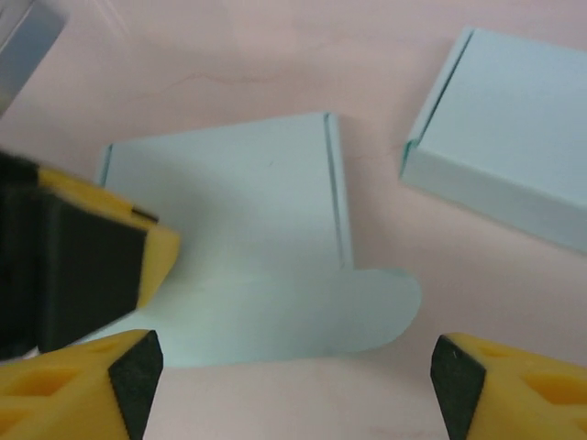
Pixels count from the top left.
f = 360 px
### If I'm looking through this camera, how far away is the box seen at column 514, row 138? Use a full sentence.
The camera sees the box seen at column 514, row 138 at a depth of 196 mm.

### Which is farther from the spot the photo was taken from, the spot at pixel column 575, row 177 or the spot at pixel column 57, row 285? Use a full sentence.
Looking at the spot at pixel column 575, row 177 and the spot at pixel column 57, row 285, the one further back is the spot at pixel column 575, row 177.

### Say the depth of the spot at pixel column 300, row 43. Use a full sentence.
Along the camera's viewing axis, the spot at pixel column 300, row 43 is 305 mm out.

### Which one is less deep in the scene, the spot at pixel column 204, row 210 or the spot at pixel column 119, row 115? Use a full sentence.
Of the two, the spot at pixel column 204, row 210 and the spot at pixel column 119, row 115, the one nearest the camera is the spot at pixel column 204, row 210.

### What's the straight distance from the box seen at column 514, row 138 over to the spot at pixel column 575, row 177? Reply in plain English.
Straight-line distance, the box seen at column 514, row 138 to the spot at pixel column 575, row 177: 35 mm.

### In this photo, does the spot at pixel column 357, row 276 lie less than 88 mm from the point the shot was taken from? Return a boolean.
false

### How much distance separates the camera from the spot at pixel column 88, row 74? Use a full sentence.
The range from the camera to the spot at pixel column 88, row 74 is 325 mm.

